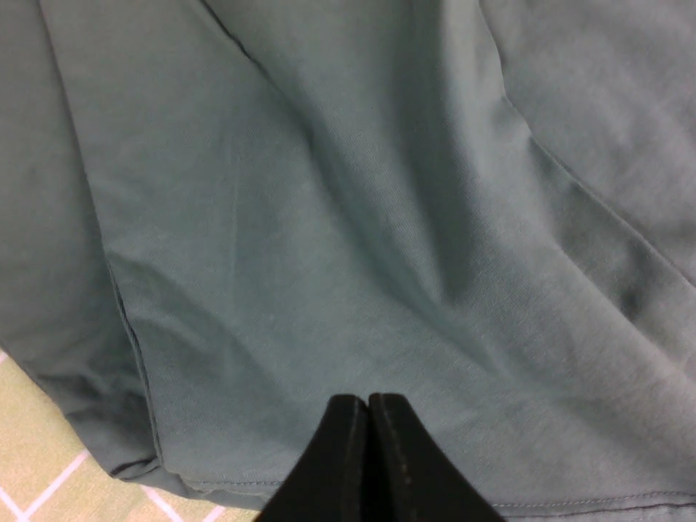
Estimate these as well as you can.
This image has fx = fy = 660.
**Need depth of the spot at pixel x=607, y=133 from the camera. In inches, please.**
9.4

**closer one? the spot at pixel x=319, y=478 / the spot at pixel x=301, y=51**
spot at pixel x=319, y=478

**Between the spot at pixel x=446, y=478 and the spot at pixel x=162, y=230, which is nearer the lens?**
spot at pixel x=446, y=478

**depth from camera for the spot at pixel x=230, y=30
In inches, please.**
10.4

